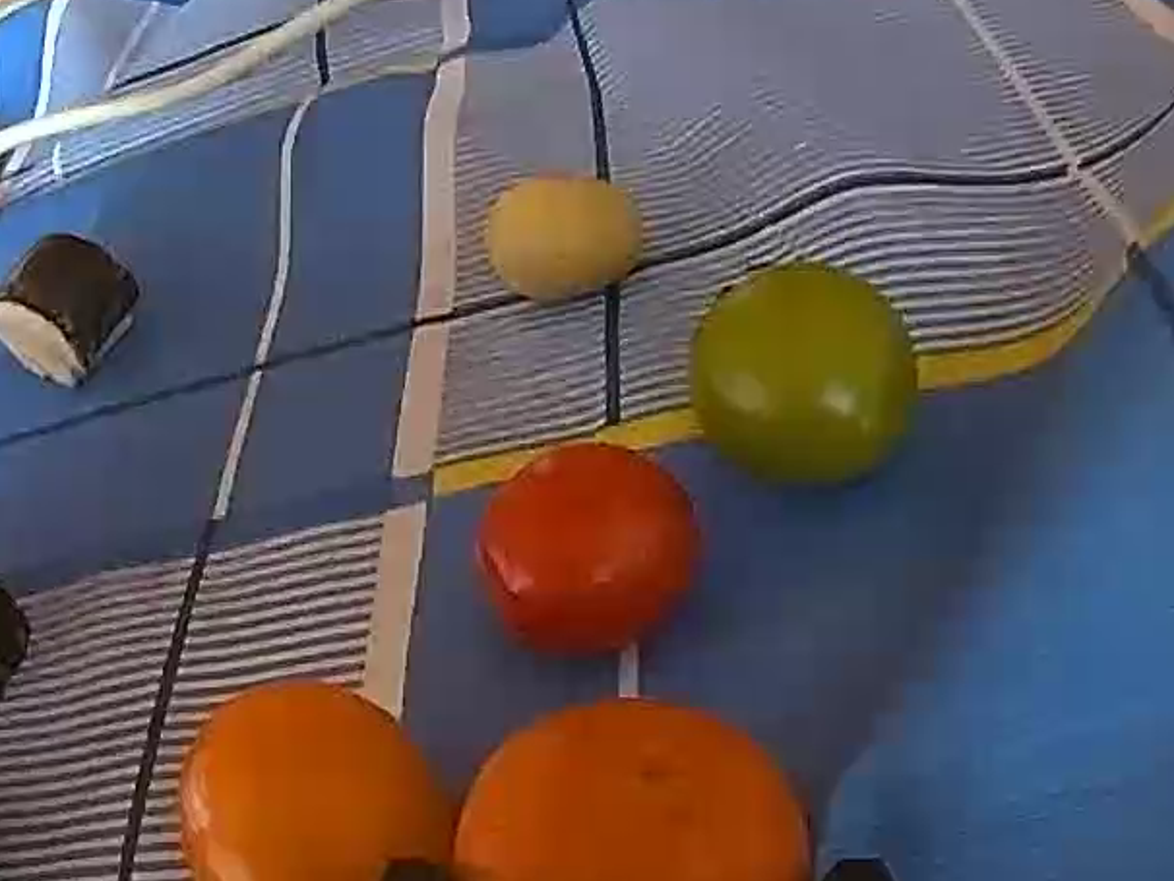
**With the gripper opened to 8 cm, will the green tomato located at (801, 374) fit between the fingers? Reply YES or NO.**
YES

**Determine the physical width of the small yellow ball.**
approx. 3 cm

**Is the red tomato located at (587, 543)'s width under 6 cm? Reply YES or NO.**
YES

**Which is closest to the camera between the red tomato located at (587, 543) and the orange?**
the orange

